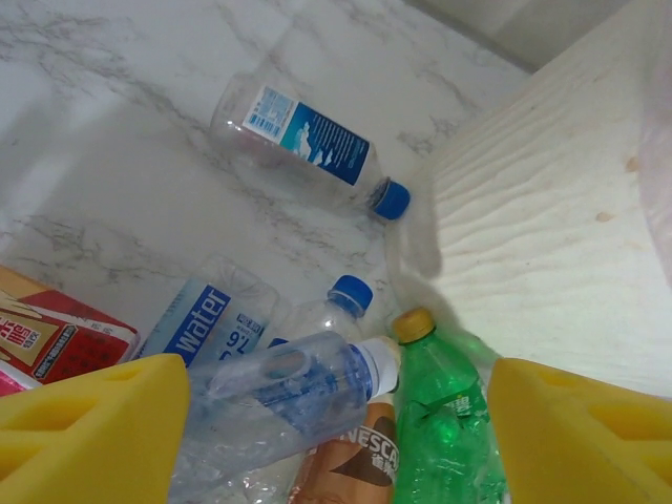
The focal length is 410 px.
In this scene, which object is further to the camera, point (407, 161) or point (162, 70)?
point (407, 161)

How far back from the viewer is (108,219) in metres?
0.274

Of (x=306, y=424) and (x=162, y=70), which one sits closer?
(x=306, y=424)

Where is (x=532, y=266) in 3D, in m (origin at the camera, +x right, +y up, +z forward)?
(0.109, -0.009, 0.226)

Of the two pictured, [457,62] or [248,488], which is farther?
[457,62]

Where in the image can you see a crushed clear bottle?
[278,394]

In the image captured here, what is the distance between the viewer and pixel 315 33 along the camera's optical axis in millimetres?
383

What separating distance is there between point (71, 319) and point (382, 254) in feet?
0.786

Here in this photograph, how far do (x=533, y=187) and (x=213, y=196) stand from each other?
21.7 cm

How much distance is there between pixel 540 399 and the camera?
0.237ft

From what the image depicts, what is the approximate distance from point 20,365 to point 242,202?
17.4 cm

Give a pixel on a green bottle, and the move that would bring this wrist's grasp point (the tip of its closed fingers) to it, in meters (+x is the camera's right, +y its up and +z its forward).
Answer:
(446, 421), offset (0.070, -0.078, 0.162)

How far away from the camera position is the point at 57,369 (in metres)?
0.197

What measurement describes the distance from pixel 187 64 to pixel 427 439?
12.72 inches

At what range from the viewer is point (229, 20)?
0.345 meters

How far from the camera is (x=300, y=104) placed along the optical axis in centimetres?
29.7

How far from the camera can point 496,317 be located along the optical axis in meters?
0.268

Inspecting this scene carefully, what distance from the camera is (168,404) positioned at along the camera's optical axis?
0.281 feet

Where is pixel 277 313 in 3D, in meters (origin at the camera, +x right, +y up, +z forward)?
(-0.039, -0.043, 0.281)
